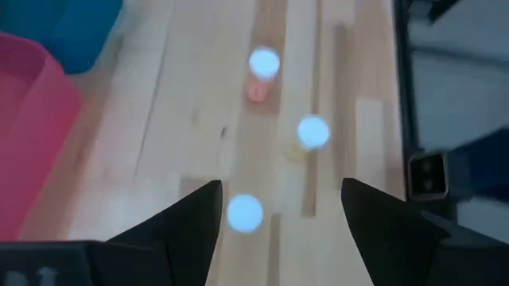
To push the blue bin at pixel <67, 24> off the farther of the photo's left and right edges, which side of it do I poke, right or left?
left
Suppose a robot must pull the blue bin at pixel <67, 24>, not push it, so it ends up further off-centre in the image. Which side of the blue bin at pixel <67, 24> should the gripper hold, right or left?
left
